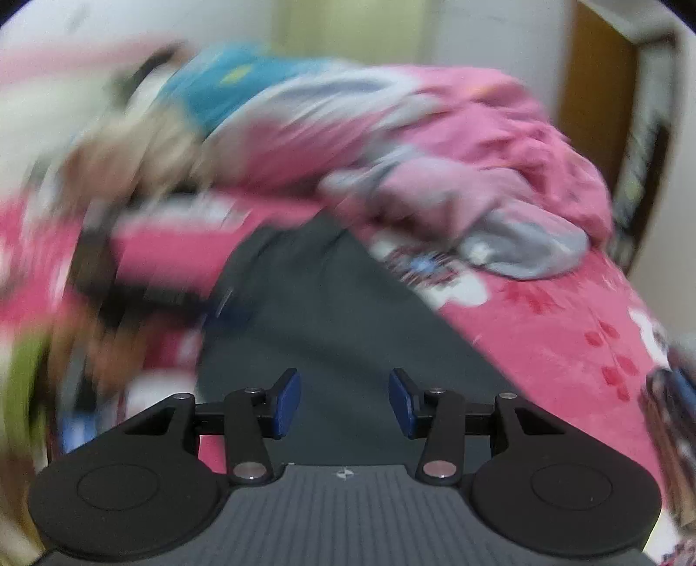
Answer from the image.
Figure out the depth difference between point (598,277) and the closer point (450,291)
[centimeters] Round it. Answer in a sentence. The difference in camera distance, point (598,277) minus point (450,291), is 13 cm.
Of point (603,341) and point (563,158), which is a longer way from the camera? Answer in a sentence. Of point (603,341) and point (563,158), the more remote from the camera is point (563,158).
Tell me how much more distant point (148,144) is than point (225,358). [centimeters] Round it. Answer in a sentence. The distance from the camera to point (148,144) exceeds that to point (225,358) by 23 cm.
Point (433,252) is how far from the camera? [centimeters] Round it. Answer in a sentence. The estimated depth of point (433,252) from the camera is 56 cm.
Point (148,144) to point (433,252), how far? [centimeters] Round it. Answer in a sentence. The Euclidean distance from point (148,144) to point (433,252) measures 60 cm.
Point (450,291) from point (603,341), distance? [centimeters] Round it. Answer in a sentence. As the crow flies, point (450,291) to point (603,341) is 28 cm.
